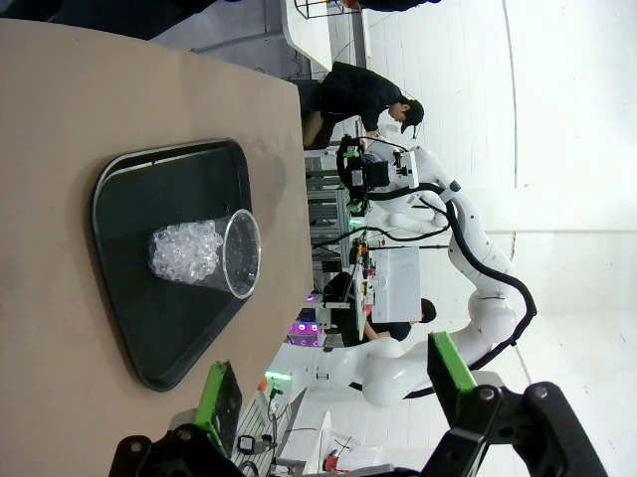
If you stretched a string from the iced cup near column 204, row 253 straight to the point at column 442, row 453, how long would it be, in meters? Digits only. 0.31
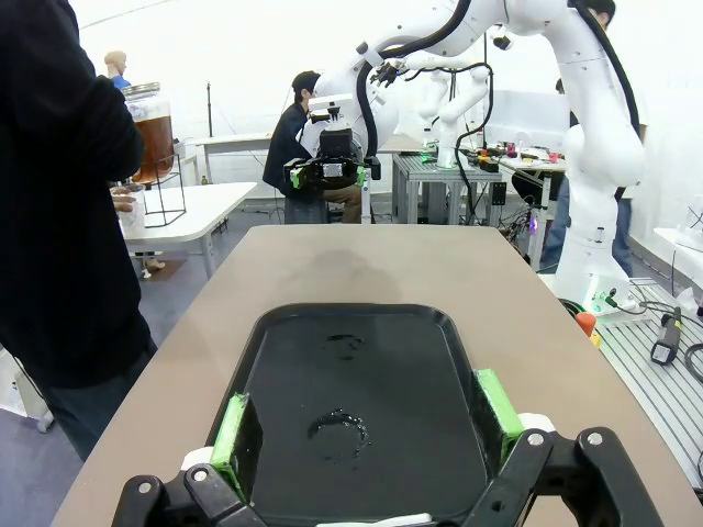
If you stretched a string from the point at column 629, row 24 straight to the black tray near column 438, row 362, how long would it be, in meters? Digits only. 3.78
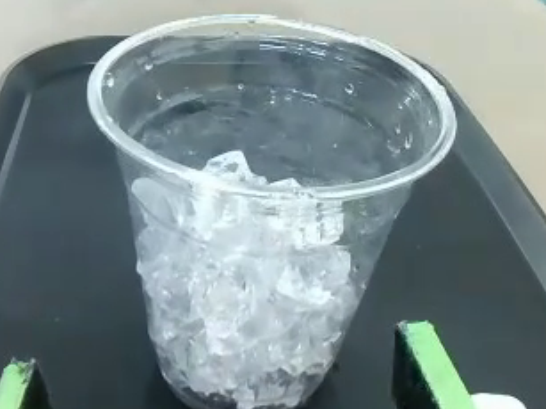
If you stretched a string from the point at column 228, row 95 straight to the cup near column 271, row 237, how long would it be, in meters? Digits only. 0.06
